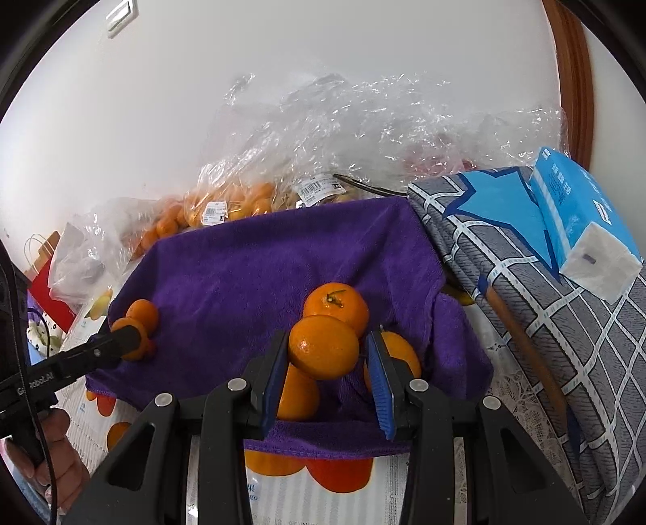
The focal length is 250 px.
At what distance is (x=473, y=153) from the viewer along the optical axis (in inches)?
10.52

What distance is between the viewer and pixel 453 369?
4.19 inches

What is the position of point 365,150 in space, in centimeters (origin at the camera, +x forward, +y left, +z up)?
(29.5, -5.0, 16.2)

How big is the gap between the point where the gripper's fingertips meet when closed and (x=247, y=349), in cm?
8.0

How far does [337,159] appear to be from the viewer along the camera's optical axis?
29.4cm

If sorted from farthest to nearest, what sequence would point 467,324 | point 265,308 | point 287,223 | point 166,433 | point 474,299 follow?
point 287,223, point 265,308, point 474,299, point 467,324, point 166,433

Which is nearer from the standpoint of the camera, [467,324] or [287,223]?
[467,324]

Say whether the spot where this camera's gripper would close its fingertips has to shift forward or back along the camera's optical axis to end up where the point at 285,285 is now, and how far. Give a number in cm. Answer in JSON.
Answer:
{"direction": "forward", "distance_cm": 8.7}

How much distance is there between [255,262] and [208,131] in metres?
0.277

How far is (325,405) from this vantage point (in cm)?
13.3

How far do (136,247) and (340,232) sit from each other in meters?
0.331

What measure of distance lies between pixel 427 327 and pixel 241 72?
0.419m

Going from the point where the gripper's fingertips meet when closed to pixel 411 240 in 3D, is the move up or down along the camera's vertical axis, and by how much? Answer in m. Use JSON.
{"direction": "up", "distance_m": 0.063}

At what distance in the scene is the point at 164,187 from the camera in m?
0.408

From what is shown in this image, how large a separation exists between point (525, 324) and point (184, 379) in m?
0.242

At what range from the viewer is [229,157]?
0.346m

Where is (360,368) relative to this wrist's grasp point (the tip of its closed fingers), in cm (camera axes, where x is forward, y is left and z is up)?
(1.1, -1.8, -1.9)

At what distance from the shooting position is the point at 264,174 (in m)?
0.328

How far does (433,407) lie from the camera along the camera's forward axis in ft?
0.212

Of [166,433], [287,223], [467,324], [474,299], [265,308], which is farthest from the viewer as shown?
[287,223]

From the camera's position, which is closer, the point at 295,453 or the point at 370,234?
the point at 295,453

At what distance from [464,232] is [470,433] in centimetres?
13.3

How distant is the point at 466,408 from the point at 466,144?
0.336 meters

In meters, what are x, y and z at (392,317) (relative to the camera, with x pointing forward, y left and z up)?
(0.164, -0.044, -0.029)

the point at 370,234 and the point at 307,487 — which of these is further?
the point at 370,234

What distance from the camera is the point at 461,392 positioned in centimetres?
9.6

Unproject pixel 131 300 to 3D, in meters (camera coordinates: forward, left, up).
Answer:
(0.229, 0.235, -0.031)
